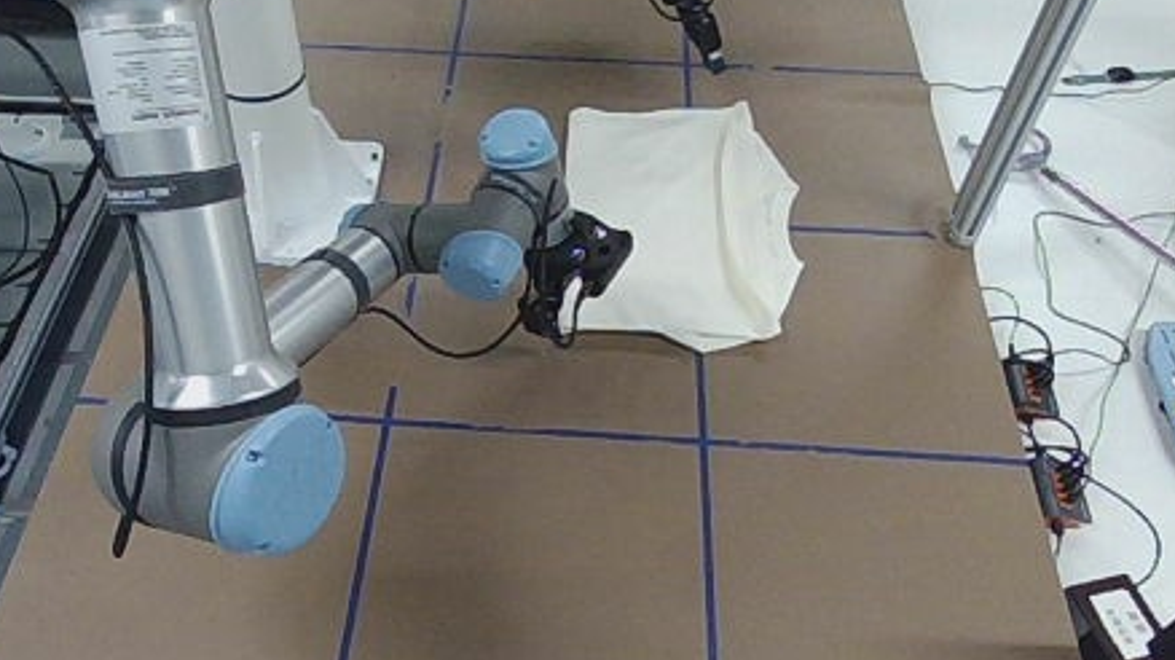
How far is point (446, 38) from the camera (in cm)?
174.3
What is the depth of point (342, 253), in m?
1.004
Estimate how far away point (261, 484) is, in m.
0.703
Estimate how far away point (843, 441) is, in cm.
124.4
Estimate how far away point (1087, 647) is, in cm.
110.8
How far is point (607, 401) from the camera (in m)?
1.276
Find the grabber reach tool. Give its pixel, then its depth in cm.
(1036, 156), 169.1 cm
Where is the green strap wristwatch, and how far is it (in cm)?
(1111, 73), 186.5 cm
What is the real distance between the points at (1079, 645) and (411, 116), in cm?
122.3
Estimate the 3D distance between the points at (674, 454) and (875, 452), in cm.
25.1
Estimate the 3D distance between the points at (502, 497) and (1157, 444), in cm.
91.9
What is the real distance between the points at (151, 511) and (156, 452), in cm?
5.6
